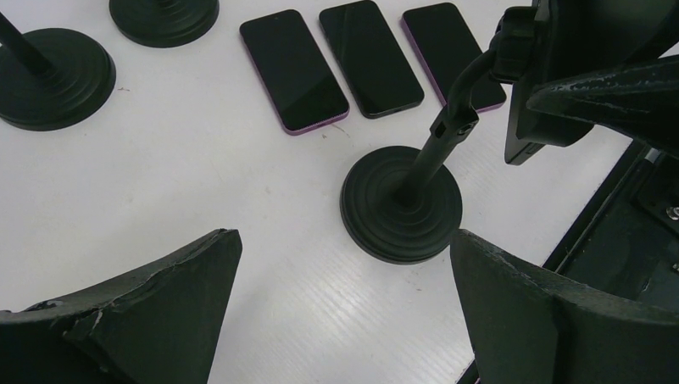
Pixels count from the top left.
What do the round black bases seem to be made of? They look like they are made of black plastic or coated metal.
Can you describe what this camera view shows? A pale tabletop holds a row of dark-screened phones near the top, along with black stands on round, ridged bases. Two dark gripper fingers reach in from the bottom corners. More black equipment is visible on the right, partly over the table.
Which one's further back, the point at column 560, row 213 or the point at column 189, row 260? The point at column 560, row 213
How far is the stand @ column 402, row 202 away from the point at column 465, row 119? About 5.4 inches
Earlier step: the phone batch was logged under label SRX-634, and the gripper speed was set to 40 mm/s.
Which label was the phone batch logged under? The phone batch was logged under label SRX-634.
Which of the point at column 465, row 119 and the stand @ column 402, row 202 is at the greater distance from the camera? The stand @ column 402, row 202
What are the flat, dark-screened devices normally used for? They are normally used for calling, messaging and running apps.
